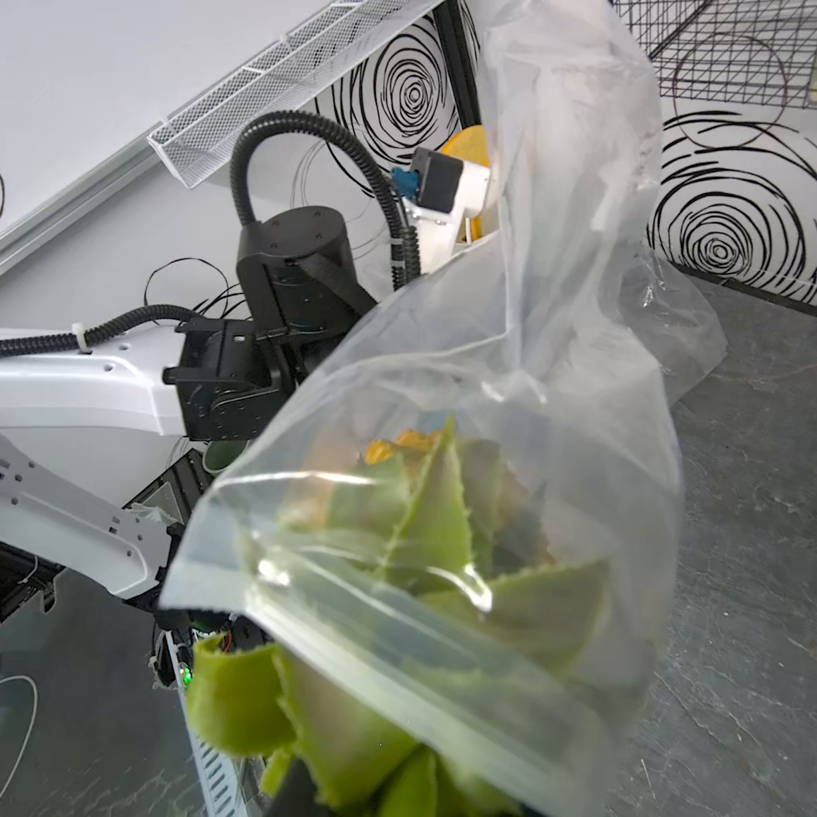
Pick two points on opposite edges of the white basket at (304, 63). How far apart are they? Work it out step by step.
Actual size: about 8.5 cm
Opposite edges: (273, 43), (313, 97)
Apparent size = sqrt((313 - 273)^2 + (97 - 43)^2) = 67 px
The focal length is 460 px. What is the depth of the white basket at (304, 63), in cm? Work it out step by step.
Depth = focal length * actual size / apparent size = 460 * 8.5 / 67 = 58.4 cm
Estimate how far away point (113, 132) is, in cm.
56.4
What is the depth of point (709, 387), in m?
0.535
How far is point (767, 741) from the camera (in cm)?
35.1
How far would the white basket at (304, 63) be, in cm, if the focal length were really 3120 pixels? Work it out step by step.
Depth = focal length * actual size / apparent size = 3120 * 8.5 / 67 = 395.8 cm
